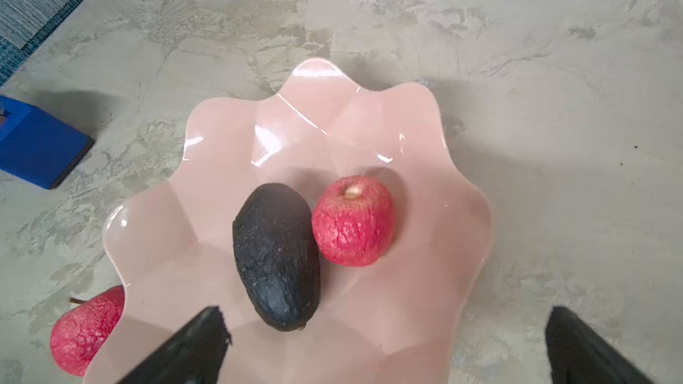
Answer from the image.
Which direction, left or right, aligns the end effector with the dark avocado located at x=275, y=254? Left, I think.
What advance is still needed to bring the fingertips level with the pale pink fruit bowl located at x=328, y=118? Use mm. Approx. 195 mm.
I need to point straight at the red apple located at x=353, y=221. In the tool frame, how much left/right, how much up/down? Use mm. You'd move 18 mm to the left and 46 mm down.
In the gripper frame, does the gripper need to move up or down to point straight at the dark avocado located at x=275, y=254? Move the gripper down.
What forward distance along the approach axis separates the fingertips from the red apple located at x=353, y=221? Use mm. About 101 mm, forward only.
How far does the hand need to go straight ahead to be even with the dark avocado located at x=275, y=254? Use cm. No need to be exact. About 9 cm.
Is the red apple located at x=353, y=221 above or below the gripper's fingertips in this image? The red apple located at x=353, y=221 appears above the gripper's fingertips in the image.
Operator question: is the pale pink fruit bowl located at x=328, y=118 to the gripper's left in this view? Yes.
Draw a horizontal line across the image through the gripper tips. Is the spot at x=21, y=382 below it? Yes.
